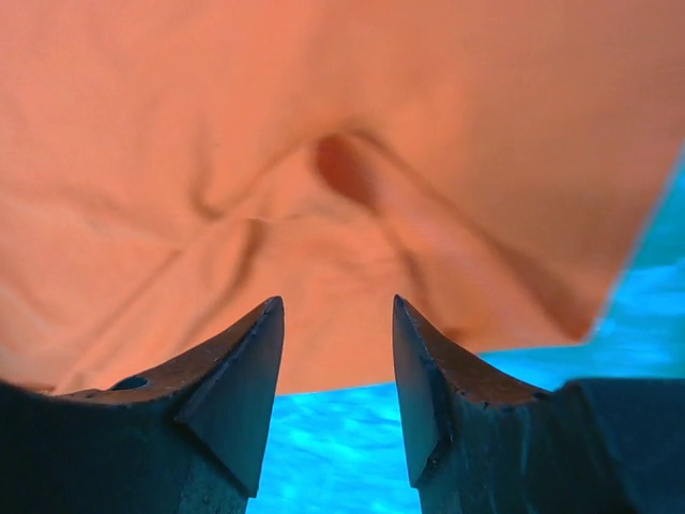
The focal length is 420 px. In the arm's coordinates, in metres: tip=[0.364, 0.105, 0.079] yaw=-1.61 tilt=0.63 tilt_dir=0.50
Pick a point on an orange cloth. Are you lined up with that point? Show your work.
Orange cloth: pixel (179, 190)
Where the gripper would land, going straight down: (388, 249)
Error right in the image ≈ -0.124 m
Error up in the image ≈ 0.022 m
Image right, in the arm's axes = (cos(yaw), sin(yaw)) = (cos(-1.61), sin(-1.61)) = (-0.039, -0.999)
Image up, in the arm's axes = (-sin(yaw), cos(yaw)) = (0.999, -0.039)
Move = error right × image right + error up × image up = -0.124 × (-0.039, -0.999) + 0.022 × (0.999, -0.039) = (0.027, 0.123) m
Goal = tip + move = (0.364, 0.105) + (0.027, 0.123) = (0.391, 0.228) m
Length of the move = √(0.027² + 0.123²) = 0.126 m
Lined up (within 0.02 m)? 0.126 ≥ 0.02, so no
